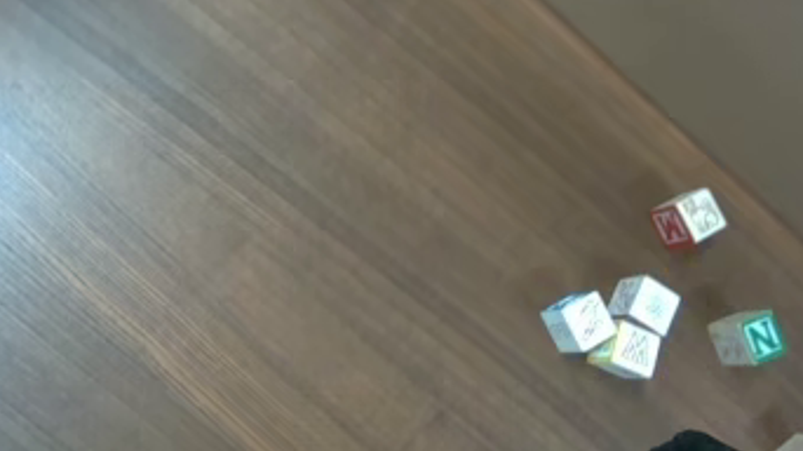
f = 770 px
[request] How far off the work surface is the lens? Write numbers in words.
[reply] Nineteen inches.
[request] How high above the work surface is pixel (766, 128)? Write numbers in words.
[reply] Two inches.
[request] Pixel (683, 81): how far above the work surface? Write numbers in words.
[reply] One inch.
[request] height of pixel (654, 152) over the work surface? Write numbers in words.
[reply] Zero inches.
